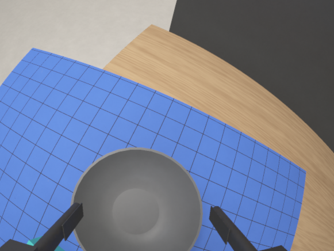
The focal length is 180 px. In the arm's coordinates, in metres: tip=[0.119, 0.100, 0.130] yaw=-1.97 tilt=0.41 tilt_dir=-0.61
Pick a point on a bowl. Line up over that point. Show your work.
Bowl: pixel (137, 211)
Spot straight below the gripper: (138, 208)
Offset right in the image ≈ 0.000 m
Offset up in the image ≈ -0.004 m
Image right, in the arm's axes = (cos(yaw), sin(yaw)) = (cos(-1.97), sin(-1.97)) = (-0.389, -0.921)
Image up, in the arm's axes = (-sin(yaw), cos(yaw)) = (0.921, -0.389)
Move = offset right × image right + offset up × image up = 0.000 × (-0.389, -0.921) + (-0.004) × (0.921, -0.389) = (-0.004, 0.002) m
Goal = tip + move = (0.119, 0.100) + (-0.004, 0.002) = (0.115, 0.102) m
Distance to move = √((-0.004)² + 0.002²) = 0.004 m
Lined up already (within 0.02 m)? 0.004 < 0.02, so yes
